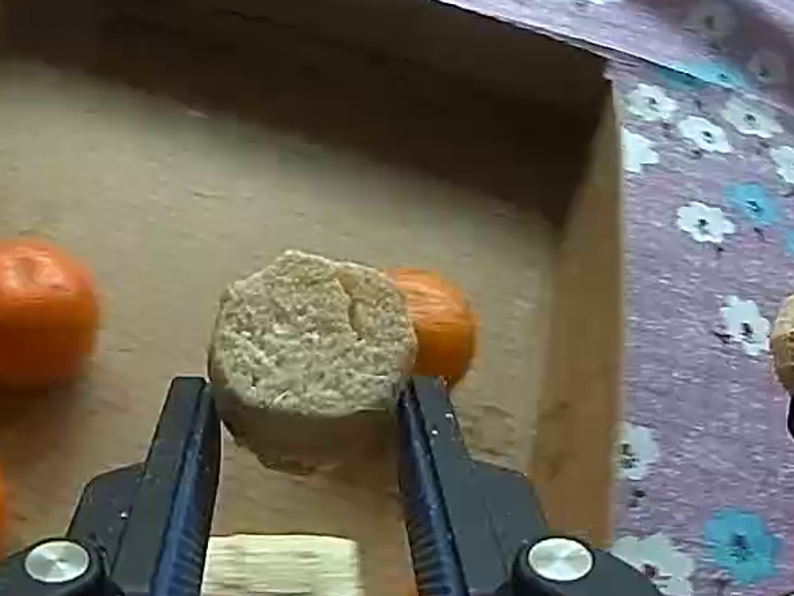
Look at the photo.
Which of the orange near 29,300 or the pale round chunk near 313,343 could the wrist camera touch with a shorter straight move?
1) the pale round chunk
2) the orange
1

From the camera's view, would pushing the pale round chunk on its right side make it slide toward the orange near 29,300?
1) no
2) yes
2

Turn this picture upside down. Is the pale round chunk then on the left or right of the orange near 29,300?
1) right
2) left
2

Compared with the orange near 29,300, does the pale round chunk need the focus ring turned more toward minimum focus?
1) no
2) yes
2

